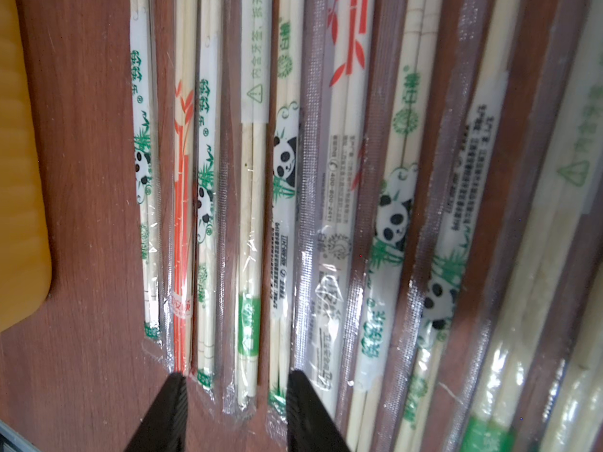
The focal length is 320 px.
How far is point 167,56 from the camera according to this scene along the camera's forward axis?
136 mm

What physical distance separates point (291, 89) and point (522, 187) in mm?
80

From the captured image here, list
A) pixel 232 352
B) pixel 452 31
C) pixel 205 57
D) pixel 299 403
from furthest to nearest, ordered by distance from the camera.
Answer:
pixel 232 352 → pixel 205 57 → pixel 452 31 → pixel 299 403

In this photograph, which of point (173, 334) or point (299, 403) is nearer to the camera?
point (299, 403)

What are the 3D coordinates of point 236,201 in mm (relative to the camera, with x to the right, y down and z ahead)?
(-29, -10, 139)

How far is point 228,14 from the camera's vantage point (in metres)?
0.123

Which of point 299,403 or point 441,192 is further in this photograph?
point 441,192

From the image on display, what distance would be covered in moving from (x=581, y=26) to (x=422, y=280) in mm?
80

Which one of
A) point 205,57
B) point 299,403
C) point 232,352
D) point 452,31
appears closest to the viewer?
point 299,403

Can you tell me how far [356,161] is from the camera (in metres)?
0.121

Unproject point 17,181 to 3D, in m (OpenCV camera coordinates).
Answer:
(-0.162, -0.023, 0.157)

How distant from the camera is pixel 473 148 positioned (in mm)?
110

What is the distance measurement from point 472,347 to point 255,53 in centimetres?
12.7

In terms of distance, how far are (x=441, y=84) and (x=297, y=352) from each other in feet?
0.360

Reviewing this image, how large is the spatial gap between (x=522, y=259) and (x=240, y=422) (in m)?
0.139

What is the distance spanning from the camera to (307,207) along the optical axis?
0.130m

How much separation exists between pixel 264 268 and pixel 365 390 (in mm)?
61

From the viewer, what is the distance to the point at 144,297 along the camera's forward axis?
0.545 feet

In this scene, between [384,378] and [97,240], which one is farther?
[97,240]

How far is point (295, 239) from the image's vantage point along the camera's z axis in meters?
0.136

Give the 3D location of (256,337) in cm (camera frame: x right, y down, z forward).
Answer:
(-2.2, 4.7, 14.8)

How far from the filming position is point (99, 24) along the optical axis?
14.2cm

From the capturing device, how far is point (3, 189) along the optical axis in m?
0.150
